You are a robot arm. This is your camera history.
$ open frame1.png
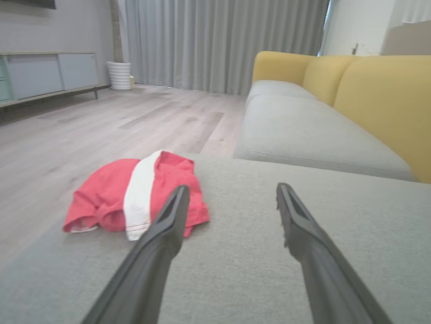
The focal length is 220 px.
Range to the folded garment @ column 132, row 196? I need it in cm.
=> 28.8
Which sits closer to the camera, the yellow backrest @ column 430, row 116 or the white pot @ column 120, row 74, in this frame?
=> yellow backrest
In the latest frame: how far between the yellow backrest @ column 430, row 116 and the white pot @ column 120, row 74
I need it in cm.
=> 343.8
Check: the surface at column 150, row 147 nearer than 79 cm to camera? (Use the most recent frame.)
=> nope
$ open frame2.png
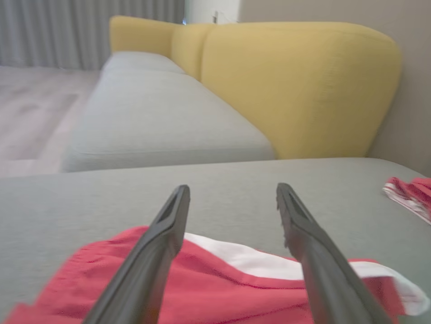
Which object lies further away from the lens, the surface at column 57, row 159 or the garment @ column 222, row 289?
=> surface at column 57, row 159
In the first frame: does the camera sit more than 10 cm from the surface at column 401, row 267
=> yep
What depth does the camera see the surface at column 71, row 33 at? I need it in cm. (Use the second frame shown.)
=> 297.1
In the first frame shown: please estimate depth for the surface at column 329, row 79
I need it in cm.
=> 166.3
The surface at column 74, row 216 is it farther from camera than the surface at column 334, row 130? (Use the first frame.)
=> nope
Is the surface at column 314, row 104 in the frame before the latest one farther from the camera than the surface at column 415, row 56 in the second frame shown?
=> yep
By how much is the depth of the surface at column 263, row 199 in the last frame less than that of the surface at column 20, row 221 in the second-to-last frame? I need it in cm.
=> 50.2
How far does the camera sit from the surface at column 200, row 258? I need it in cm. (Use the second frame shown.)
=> 19.8
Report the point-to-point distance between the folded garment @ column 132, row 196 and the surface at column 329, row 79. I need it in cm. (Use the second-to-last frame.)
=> 182.3
